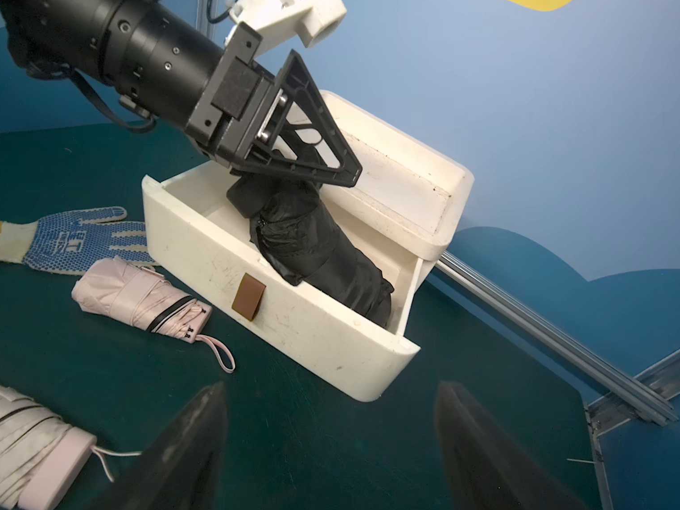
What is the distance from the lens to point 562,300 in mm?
592

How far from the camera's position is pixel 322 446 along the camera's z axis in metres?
0.384

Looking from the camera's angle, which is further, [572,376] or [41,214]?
[572,376]

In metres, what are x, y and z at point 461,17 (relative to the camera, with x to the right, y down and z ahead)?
(0.205, -0.379, 0.503)

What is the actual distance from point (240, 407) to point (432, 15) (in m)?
0.657

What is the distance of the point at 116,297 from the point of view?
1.208ft

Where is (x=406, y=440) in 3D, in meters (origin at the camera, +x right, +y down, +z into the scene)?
(0.091, 0.237, 0.434)

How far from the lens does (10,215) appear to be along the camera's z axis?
1.382 feet

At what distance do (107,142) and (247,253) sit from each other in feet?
2.090

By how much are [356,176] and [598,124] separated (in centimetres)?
47.9

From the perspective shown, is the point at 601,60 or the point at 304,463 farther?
the point at 601,60

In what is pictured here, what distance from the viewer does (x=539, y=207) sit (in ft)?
1.819

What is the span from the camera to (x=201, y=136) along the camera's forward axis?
0.177 m

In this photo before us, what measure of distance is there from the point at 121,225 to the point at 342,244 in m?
0.426

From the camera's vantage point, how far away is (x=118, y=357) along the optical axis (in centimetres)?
35.6

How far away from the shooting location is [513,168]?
552 millimetres

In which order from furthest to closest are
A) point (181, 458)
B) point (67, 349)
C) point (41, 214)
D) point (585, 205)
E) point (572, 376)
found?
point (572, 376) → point (585, 205) → point (41, 214) → point (67, 349) → point (181, 458)

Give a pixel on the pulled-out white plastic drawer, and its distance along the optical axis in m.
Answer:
(315, 326), 0.258 m
